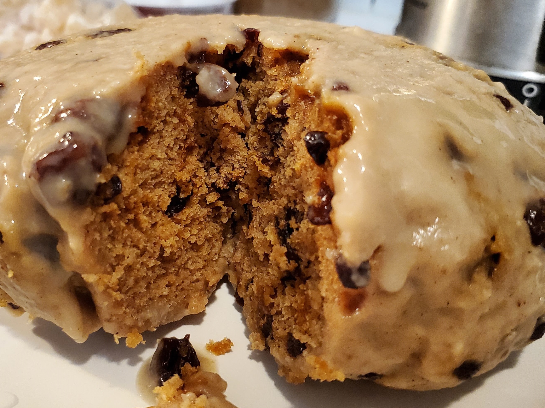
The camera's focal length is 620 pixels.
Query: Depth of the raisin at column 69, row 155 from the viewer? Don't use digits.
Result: five inches
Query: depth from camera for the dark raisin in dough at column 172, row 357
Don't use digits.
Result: six inches
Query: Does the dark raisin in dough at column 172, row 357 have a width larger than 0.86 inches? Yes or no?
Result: no
